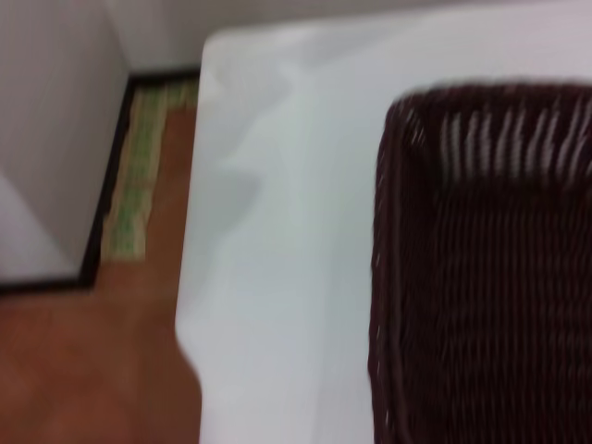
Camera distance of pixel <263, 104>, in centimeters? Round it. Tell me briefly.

Pixel <263, 104> has a depth from the camera of 56 cm.

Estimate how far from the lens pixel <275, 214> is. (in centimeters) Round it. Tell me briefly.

The camera is separated from pixel <275, 214> by 47 cm.

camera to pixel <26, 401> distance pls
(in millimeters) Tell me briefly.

Seen from the camera, pixel <26, 401> lies at a depth of 1051 mm.

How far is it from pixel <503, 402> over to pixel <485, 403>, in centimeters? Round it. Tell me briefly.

The Euclidean distance from pixel <503, 402> to pixel <485, 403> measures 1 cm.

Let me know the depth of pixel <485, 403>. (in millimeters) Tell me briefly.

Looking through the camera, pixel <485, 403> is about 358 mm away.

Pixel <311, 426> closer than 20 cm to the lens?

no

